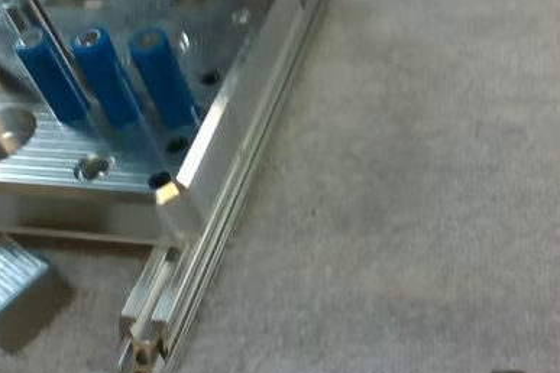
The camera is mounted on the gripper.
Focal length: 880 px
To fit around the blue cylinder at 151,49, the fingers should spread 0.017m.
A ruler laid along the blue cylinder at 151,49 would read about 0.050m.
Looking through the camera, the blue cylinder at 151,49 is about 0.386m away.
